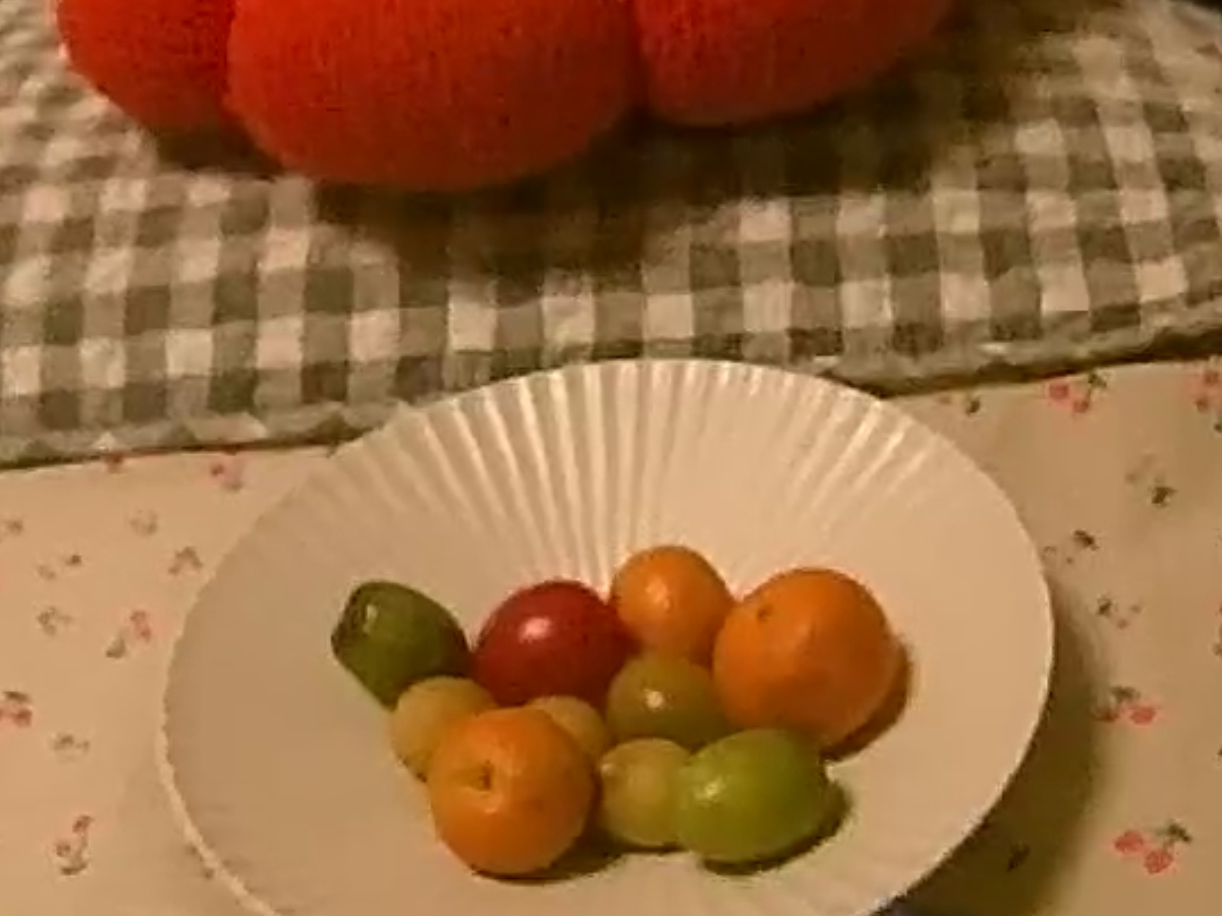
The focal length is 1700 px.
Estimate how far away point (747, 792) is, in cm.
34.3
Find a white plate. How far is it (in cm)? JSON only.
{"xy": [493, 490], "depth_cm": 46.0}
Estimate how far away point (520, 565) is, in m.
0.450
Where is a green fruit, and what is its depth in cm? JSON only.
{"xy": [758, 796], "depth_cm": 34.2}
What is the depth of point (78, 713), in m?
0.461
